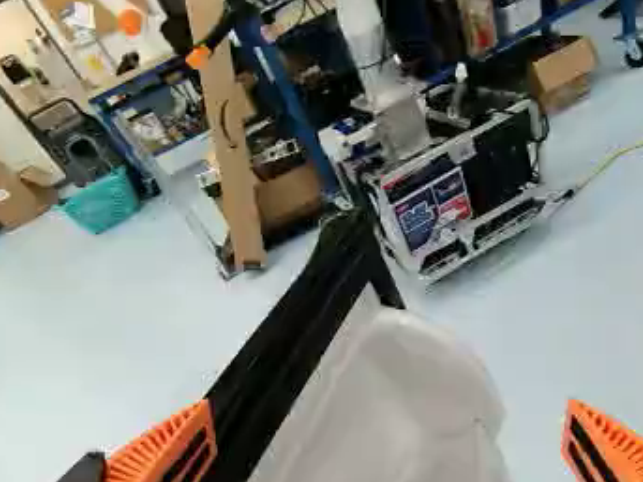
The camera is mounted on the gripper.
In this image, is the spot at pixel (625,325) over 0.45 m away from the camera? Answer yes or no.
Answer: yes
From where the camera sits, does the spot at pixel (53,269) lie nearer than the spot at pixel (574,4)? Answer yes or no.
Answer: no
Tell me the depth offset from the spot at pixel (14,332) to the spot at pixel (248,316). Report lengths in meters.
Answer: -1.06 m
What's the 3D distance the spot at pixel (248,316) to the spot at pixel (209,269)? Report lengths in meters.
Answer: 0.67 m
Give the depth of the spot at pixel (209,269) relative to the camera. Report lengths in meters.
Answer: 2.47 m
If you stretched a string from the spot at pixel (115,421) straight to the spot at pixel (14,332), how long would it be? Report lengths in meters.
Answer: 1.69 m
